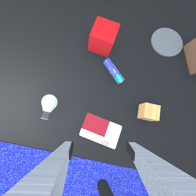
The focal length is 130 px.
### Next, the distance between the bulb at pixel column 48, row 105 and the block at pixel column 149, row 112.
211 mm

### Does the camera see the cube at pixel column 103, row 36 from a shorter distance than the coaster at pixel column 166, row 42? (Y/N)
Y

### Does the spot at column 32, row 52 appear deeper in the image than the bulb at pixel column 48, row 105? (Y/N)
Y

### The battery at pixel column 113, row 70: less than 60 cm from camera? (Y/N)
Y

